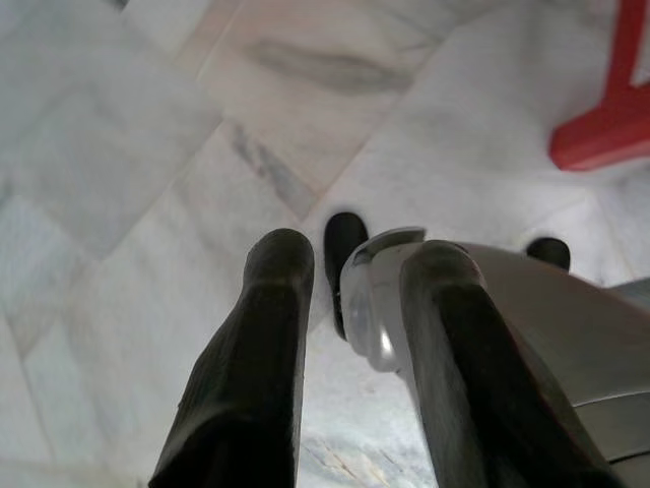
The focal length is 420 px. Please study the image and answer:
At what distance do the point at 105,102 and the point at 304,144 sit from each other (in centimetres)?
32.6

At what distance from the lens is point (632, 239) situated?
622 mm

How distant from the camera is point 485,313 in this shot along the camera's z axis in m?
0.07

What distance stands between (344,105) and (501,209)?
0.940 feet

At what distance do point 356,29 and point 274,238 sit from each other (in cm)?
62.1

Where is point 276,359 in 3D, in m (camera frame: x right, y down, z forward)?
(-0.007, 0.017, 0.061)

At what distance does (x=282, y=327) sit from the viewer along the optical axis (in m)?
0.07

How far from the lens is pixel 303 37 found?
63.7cm

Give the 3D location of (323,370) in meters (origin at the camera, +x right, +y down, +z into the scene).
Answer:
(-0.006, 0.205, 0.655)

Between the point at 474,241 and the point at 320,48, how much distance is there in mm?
378

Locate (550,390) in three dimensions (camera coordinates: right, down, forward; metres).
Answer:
(0.033, 0.022, 0.060)

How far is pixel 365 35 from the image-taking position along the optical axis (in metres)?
0.63

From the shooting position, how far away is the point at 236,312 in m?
0.07

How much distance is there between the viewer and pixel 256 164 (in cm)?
65.1

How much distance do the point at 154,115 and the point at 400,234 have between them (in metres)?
0.49

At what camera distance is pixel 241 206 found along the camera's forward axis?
25.82 inches

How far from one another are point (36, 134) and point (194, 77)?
27.7 cm

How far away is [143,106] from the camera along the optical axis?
0.66 m
